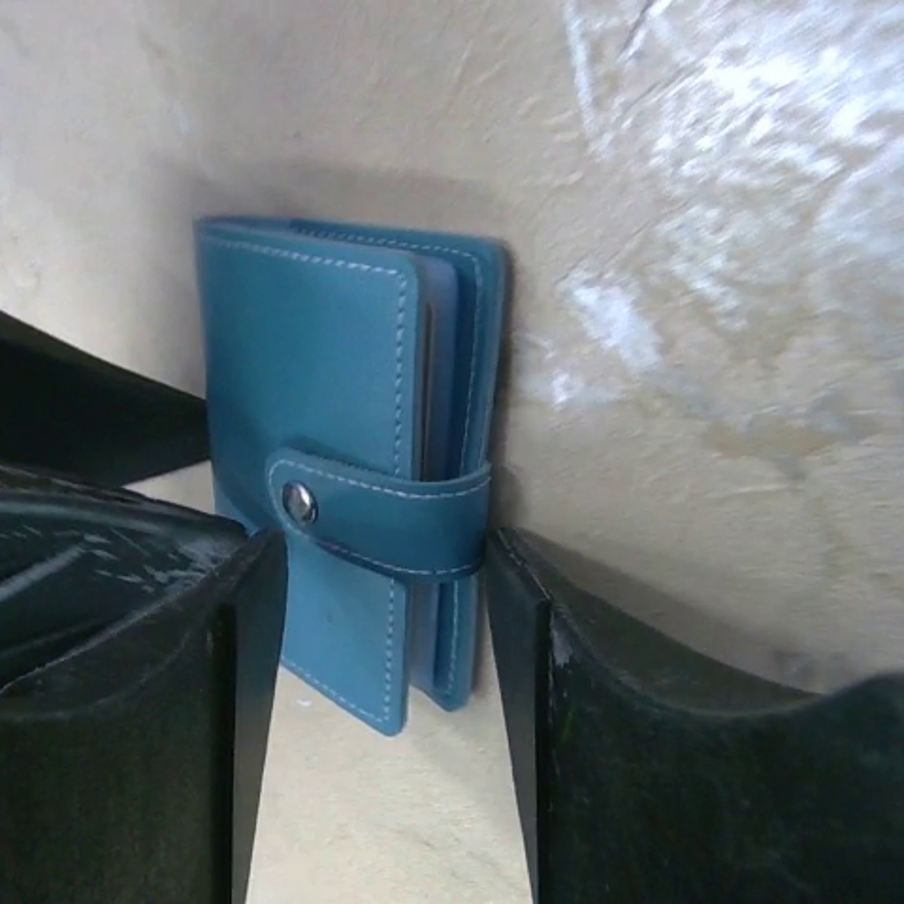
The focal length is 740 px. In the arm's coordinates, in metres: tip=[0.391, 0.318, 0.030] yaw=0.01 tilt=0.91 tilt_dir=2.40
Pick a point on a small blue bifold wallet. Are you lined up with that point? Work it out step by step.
Small blue bifold wallet: at (353, 338)
Where the gripper would land if lowered vertically: (387, 540)
Error right in the image ~ -0.004 m
Error up in the image ~ 0.041 m
Image right, in the arm's axes = (cos(yaw), sin(yaw)) = (cos(0.01), sin(0.01)) = (1.000, 0.010)
Image up, in the arm's axes = (-sin(yaw), cos(yaw)) = (-0.010, 1.000)
Move = error right * image right + error up * image up = -0.004 * (1.000, 0.010) + 0.041 * (-0.010, 1.000) = (-0.004, 0.041) m
New position = tip + move = (0.391, 0.318) + (-0.004, 0.041) = (0.387, 0.359) m
Distance to move = sqrt((-0.004)**2 + 0.041**2) = 0.041 m
Lined up (within 0.02 m)? 0.041 >= 0.02, so no
